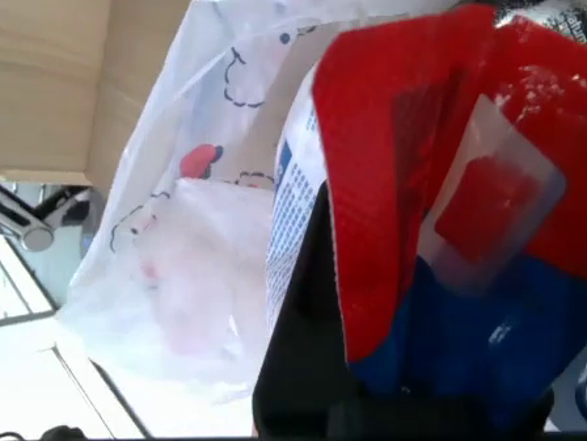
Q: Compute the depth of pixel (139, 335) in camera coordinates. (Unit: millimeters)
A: Around 234 millimeters.
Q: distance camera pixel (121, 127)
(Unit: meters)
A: Roughly 0.514 meters from the viewpoint.
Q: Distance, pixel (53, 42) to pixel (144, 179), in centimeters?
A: Close to 36.2 centimeters.
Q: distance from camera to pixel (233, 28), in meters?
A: Depth: 0.216 meters.
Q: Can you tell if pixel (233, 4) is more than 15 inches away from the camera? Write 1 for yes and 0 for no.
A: 0
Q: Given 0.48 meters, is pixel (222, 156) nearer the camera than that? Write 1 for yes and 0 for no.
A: 1
